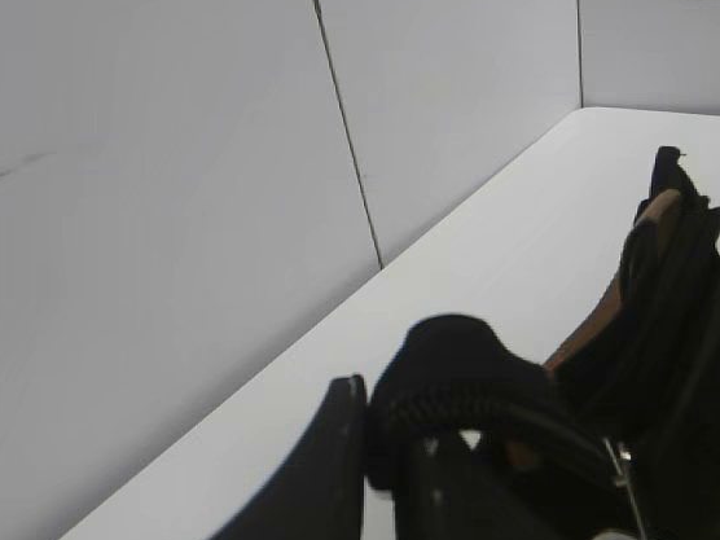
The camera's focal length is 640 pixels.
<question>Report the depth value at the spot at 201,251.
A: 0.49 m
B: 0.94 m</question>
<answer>A</answer>
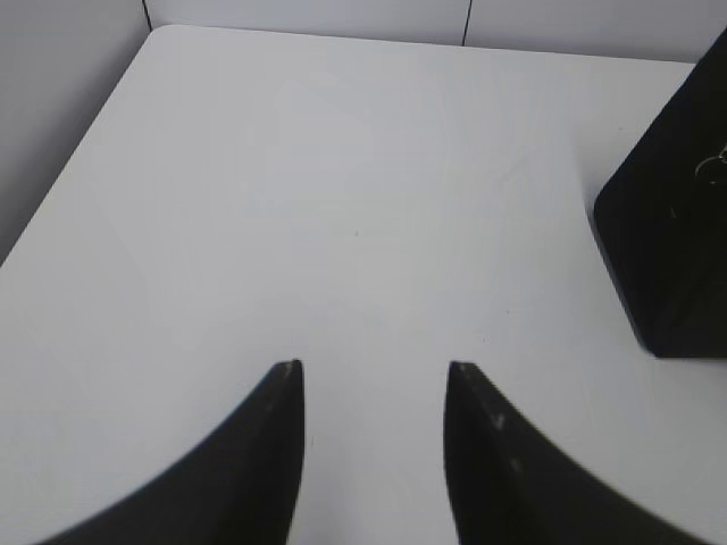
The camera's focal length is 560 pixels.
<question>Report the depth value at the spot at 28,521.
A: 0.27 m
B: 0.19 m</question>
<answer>A</answer>
